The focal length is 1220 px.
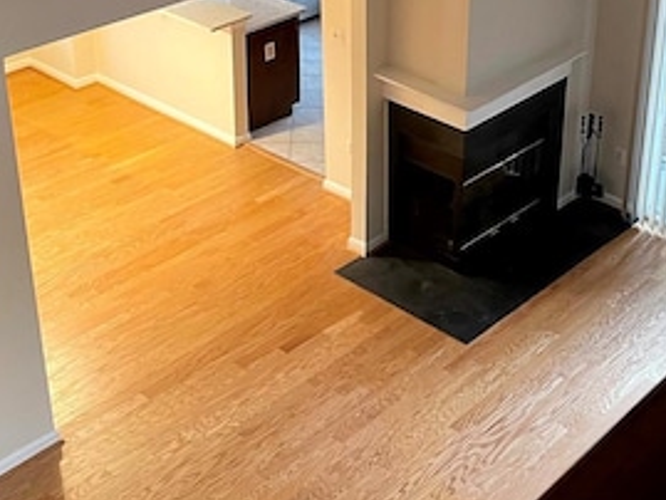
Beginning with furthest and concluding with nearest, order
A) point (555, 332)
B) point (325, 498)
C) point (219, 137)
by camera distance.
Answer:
point (219, 137) → point (555, 332) → point (325, 498)

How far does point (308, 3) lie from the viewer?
35.8 ft

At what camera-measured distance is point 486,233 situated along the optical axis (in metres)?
7.51

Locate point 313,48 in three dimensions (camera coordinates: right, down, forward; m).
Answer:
(-0.17, -1.74, 10.58)

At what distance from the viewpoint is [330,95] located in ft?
26.6

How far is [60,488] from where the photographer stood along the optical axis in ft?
19.5

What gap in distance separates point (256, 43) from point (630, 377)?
149 inches

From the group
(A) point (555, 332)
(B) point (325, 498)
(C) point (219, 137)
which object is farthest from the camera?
(C) point (219, 137)

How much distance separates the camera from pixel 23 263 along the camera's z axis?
5879mm

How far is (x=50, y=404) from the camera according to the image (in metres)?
6.23

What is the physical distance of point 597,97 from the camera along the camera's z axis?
787 cm

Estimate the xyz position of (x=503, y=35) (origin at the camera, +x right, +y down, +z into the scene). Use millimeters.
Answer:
(988, -1246, 7009)

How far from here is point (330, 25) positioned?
25.9 feet

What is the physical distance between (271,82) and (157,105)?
92 cm

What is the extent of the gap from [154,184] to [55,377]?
199 cm

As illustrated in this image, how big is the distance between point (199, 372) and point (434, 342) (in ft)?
4.10

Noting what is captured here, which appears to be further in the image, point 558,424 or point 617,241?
point 617,241

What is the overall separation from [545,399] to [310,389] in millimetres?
1201

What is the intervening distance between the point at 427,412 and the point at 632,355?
1226 mm

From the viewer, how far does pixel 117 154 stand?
8658mm

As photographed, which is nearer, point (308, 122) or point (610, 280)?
point (610, 280)

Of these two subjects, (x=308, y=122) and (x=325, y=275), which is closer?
(x=325, y=275)

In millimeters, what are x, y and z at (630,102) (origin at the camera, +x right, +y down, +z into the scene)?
(1902, -938, 7659)
